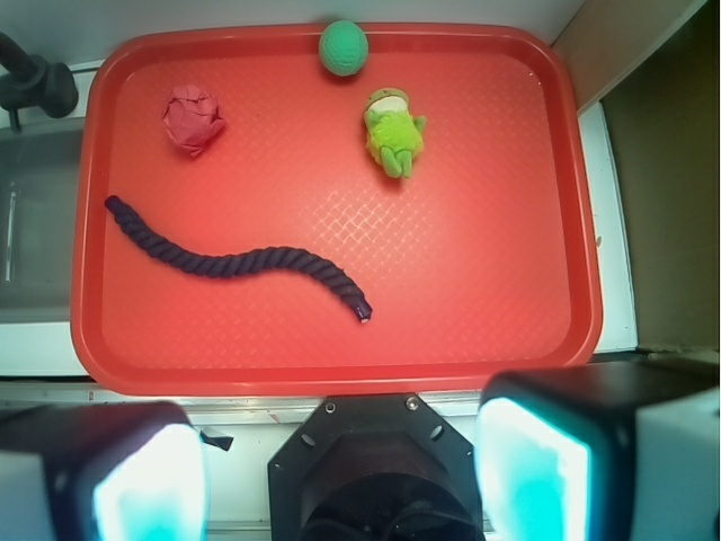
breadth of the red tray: 25.6 centimeters
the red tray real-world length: 40.8 centimeters
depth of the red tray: 29.5 centimeters
